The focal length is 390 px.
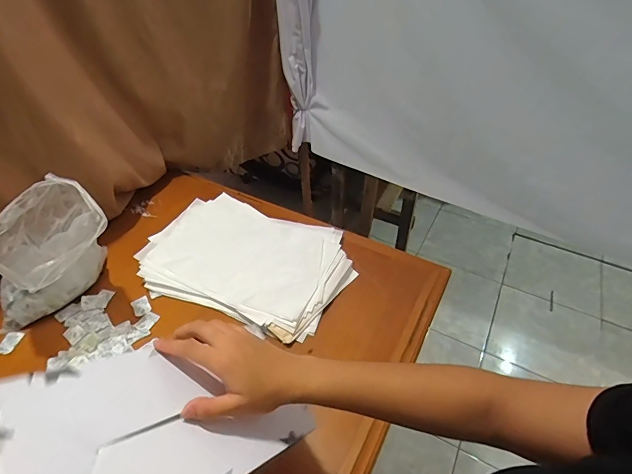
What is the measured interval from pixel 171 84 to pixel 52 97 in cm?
28.6

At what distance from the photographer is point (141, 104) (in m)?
0.881

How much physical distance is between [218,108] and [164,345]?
0.805 m

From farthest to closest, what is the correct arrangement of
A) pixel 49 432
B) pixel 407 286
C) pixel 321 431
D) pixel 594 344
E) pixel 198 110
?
pixel 594 344, pixel 198 110, pixel 407 286, pixel 321 431, pixel 49 432

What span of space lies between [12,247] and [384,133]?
2.923 feet

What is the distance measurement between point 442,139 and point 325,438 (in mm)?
804

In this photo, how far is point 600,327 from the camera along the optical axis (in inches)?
66.55

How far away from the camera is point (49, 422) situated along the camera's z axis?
0.941 feet

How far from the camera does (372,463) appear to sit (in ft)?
1.774

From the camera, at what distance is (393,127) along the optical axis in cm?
108.1

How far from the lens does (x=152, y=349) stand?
1.254 ft

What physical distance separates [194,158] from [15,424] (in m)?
0.856

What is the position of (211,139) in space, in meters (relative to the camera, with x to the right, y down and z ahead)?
(-0.290, -0.269, 1.069)

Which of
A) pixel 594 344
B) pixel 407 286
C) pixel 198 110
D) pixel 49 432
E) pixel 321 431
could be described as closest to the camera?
pixel 49 432

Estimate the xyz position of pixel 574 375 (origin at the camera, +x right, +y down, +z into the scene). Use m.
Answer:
(0.985, 0.527, 1.471)

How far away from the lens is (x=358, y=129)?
117.2 cm

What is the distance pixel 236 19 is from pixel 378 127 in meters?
0.462

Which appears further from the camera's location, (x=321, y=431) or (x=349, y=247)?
(x=349, y=247)

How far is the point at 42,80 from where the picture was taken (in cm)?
64.1

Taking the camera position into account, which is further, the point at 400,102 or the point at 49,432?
the point at 400,102

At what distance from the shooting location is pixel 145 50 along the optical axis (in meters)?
0.817

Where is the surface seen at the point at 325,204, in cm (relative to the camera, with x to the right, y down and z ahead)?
(5.5, -18.4, 215.9)

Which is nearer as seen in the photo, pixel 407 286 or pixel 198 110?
pixel 407 286
